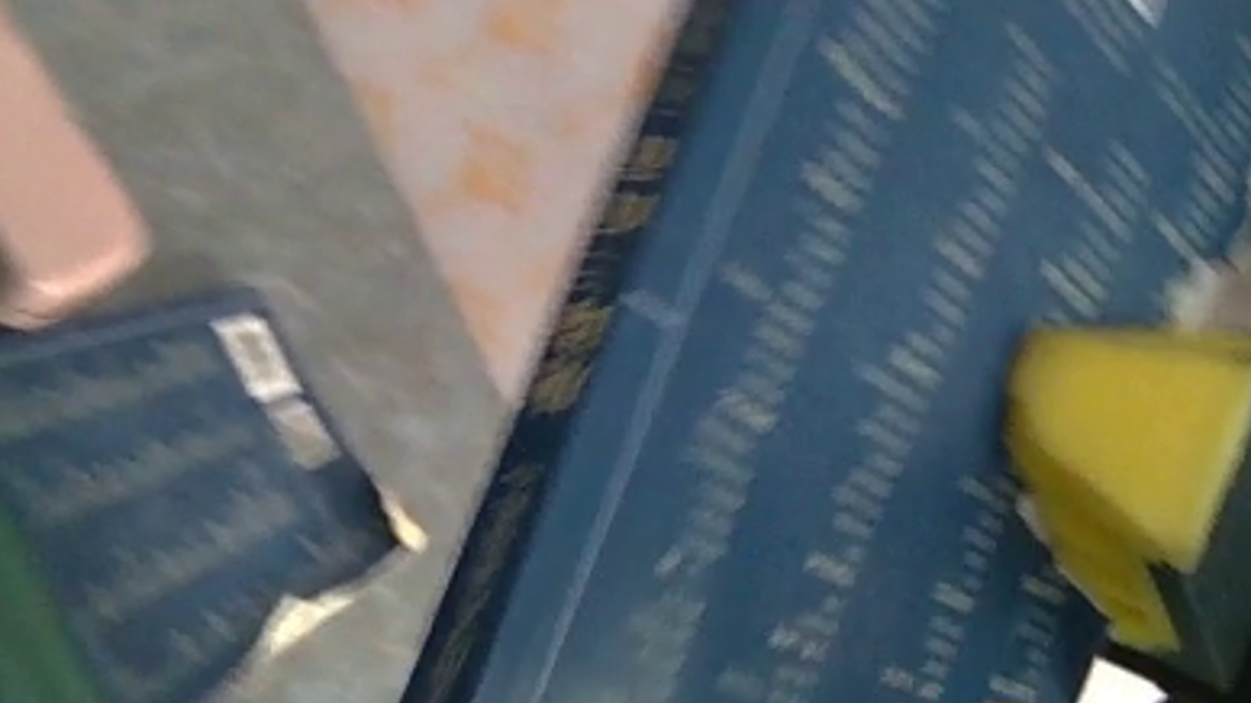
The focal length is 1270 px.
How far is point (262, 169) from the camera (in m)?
0.600
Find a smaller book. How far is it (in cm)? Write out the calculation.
Pixel: (172, 475)
Endpoints: (93, 320), (259, 630)
Size in pixels = sqrt((259 - 93)^2 + (630 - 320)^2) = 352 px
Physical size: about 11.9 cm
Depth = focal length * physical size / size in pixels = 1270 * 11.9 / 352 = 42.9 cm
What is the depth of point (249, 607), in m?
0.427
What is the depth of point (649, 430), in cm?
13.7
